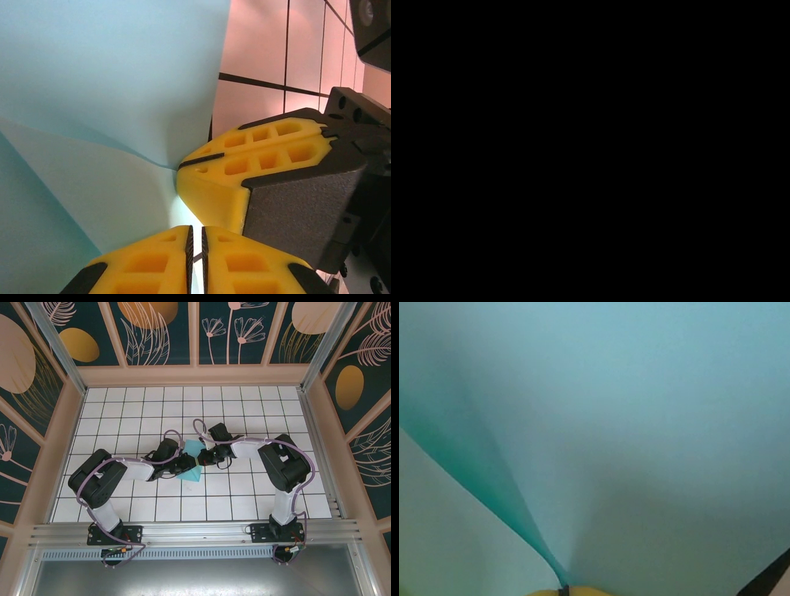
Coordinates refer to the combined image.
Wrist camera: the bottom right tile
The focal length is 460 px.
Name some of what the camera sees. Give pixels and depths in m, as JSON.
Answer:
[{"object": "paper", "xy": [672, 373], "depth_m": 0.081}]

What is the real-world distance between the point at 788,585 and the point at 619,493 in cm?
3.2

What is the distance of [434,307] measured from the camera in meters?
0.11

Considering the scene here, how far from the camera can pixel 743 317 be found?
7.5 cm

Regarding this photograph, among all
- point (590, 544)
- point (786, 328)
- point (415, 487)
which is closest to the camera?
point (786, 328)

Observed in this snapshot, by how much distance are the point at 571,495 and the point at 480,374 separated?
34mm

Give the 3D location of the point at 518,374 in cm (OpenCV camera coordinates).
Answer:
(-1.6, -1.6, 9.6)

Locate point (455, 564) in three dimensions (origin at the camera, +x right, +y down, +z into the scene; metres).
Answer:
(-0.035, 0.028, 0.110)

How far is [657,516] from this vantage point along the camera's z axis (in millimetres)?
85

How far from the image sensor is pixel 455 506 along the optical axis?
108 millimetres

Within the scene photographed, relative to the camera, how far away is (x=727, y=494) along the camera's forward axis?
7.9cm

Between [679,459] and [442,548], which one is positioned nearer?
[679,459]

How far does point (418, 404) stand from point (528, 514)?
0.04 m

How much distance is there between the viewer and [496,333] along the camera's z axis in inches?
3.85

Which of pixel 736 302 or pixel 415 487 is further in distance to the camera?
pixel 415 487

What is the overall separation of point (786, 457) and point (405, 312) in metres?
0.09

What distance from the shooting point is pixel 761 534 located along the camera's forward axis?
0.08 meters

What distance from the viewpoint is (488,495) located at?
0.10 meters
